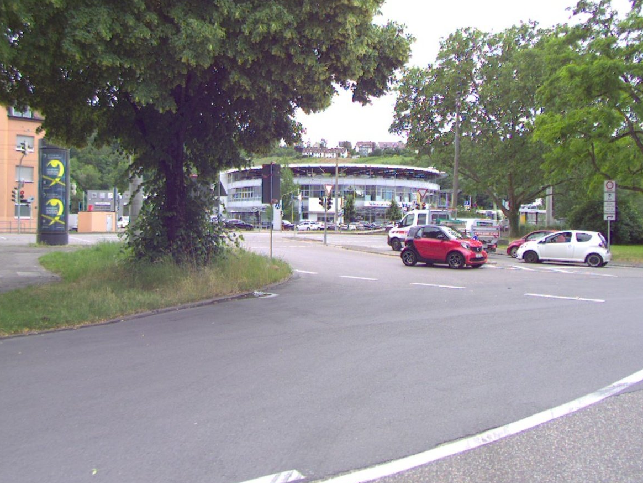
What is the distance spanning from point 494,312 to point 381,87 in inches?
198

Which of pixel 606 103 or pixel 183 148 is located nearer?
pixel 183 148

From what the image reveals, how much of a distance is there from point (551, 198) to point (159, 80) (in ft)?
221

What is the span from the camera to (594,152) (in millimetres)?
35641

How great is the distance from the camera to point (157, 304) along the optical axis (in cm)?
961

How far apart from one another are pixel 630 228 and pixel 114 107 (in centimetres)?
4806

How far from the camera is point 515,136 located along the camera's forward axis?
1750 inches

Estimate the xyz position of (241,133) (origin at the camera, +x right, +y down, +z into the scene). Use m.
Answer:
(-2.19, -2.82, 14.56)

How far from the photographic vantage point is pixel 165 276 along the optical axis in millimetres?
11313

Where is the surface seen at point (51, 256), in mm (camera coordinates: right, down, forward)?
(-9144, 529, 17424)

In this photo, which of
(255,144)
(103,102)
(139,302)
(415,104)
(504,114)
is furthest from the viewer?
(415,104)

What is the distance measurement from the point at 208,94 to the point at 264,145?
2861 mm

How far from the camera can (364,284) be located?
13.4m

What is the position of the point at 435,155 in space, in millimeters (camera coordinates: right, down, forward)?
(9767, -7303, 49082)

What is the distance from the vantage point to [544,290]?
41.3ft

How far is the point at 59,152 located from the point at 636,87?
28.4m

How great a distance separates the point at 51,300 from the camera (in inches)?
368

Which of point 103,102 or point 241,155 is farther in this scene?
point 241,155

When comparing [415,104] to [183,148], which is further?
[415,104]

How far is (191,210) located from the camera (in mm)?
13646

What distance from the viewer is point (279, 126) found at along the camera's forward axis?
15.6m

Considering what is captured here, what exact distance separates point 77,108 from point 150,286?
20.5 feet

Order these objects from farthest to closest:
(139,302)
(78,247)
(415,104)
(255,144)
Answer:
(415,104)
(78,247)
(255,144)
(139,302)
